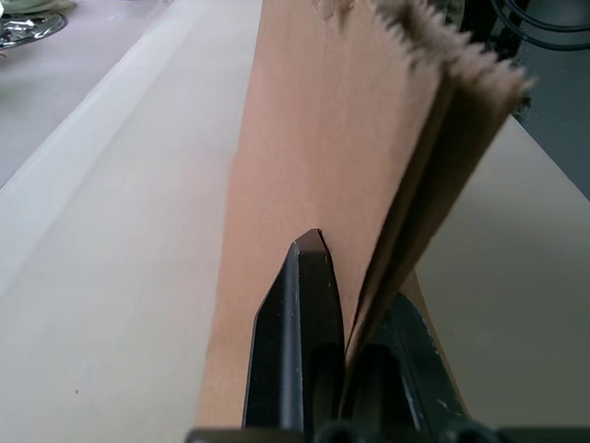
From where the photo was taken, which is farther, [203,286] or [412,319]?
[203,286]

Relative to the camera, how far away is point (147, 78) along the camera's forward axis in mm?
352

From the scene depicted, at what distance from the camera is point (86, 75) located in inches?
14.32

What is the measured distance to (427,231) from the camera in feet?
0.21

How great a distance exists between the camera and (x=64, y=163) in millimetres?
253

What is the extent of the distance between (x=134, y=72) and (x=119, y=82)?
2.4 centimetres

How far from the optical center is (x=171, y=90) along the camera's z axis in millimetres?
330

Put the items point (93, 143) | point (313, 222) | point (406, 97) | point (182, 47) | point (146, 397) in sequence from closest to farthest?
point (406, 97), point (313, 222), point (146, 397), point (93, 143), point (182, 47)

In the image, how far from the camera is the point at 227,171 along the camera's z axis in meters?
0.24

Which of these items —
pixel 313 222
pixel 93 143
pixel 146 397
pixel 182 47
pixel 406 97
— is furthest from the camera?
pixel 182 47

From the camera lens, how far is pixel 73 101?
322 millimetres

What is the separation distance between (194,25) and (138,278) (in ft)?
1.39

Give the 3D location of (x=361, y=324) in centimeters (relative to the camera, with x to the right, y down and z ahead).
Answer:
(1.2, 1.7, 6.2)

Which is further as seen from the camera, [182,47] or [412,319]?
[182,47]

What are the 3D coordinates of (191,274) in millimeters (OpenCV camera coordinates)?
(-51, 25, 181)

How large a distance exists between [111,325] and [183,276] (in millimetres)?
38

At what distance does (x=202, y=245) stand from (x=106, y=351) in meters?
0.07

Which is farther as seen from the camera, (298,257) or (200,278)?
(200,278)

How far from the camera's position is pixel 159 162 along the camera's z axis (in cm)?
25.0

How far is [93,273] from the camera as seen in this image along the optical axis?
18.2 centimetres

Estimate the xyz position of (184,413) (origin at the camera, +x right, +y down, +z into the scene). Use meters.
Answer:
(-0.041, 0.072, 0.136)

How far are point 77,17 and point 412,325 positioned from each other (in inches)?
25.58
